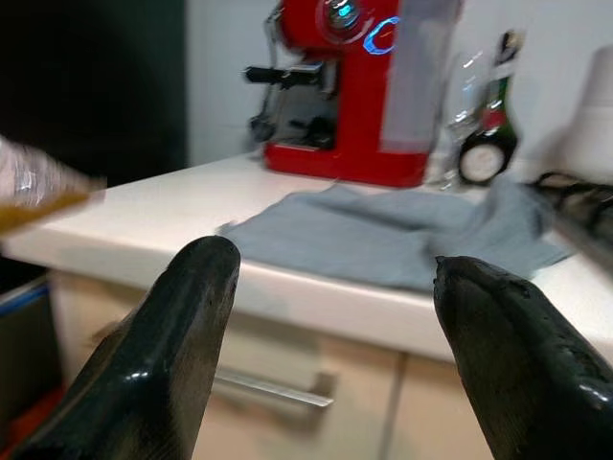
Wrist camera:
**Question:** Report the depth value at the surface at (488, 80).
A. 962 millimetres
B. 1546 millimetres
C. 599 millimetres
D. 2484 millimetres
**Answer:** C. 599 millimetres

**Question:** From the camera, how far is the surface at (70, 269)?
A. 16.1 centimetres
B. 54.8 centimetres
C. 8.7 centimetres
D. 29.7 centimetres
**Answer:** D. 29.7 centimetres

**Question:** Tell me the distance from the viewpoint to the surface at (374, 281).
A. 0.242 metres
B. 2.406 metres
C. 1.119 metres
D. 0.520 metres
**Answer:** A. 0.242 metres

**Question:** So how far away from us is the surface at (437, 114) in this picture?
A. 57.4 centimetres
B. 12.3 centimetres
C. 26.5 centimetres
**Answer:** A. 57.4 centimetres

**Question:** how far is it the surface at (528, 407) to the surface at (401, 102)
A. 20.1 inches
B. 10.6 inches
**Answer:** A. 20.1 inches

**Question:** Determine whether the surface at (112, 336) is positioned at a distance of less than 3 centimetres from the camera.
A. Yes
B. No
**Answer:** B. No

